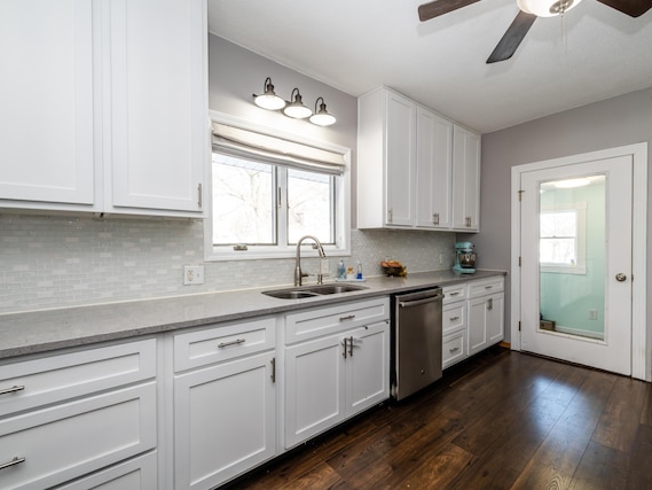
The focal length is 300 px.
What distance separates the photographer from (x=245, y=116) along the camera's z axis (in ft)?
7.06

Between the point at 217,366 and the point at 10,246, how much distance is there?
108 cm

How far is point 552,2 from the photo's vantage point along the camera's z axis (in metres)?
1.28

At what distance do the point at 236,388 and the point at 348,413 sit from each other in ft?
2.74

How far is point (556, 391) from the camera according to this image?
7.86 feet

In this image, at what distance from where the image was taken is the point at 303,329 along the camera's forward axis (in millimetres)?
1722

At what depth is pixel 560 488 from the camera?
4.79ft

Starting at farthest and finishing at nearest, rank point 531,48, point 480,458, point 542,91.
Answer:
1. point 542,91
2. point 531,48
3. point 480,458

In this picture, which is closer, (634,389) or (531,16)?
(531,16)

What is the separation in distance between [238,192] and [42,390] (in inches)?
59.2

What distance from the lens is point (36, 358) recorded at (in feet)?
3.46

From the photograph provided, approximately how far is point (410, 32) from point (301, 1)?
0.72 m

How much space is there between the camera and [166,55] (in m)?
1.52

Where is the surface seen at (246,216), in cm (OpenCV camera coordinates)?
(-58, -21, 228)

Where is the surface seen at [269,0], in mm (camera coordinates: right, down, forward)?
(-315, -1381, 1736)

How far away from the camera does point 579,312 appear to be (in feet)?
9.69

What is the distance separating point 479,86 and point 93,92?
8.96 ft

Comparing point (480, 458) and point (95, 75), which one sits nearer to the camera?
point (95, 75)

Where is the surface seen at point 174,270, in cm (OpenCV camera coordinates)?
(-90, 15, 185)

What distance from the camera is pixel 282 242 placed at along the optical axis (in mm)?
2416

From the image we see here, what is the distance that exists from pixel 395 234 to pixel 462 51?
1673 millimetres

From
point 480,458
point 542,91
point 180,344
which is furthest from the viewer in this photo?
point 542,91
